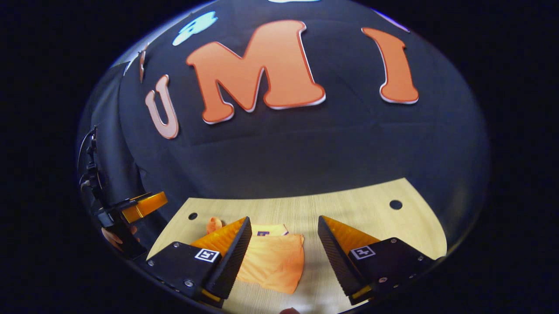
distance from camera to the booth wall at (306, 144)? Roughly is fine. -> Around 40cm.
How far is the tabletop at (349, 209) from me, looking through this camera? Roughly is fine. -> Around 40cm.
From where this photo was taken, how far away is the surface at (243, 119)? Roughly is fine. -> Around 37cm.
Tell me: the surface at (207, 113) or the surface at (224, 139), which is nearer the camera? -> The surface at (207, 113).
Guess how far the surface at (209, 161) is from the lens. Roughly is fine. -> Around 48cm.
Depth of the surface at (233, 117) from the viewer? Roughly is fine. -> Around 37cm.
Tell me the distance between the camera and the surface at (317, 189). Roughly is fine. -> Around 51cm.
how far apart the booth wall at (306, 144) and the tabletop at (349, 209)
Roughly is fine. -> Around 28cm.
